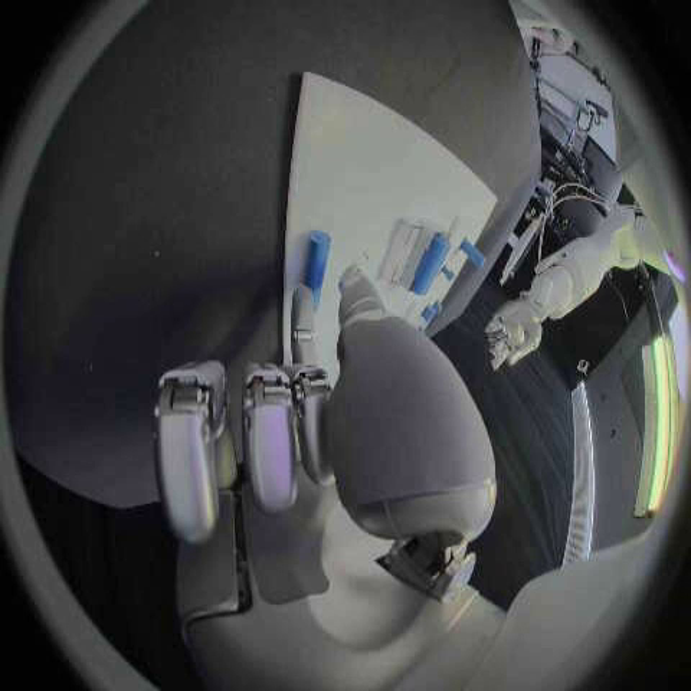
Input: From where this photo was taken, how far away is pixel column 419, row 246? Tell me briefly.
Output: The distance from the camera to pixel column 419, row 246 is 17.9 cm.
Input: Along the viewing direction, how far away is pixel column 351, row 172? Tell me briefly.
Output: From the lens, pixel column 351, row 172 is about 10.5 cm away.
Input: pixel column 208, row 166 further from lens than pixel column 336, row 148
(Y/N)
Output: N
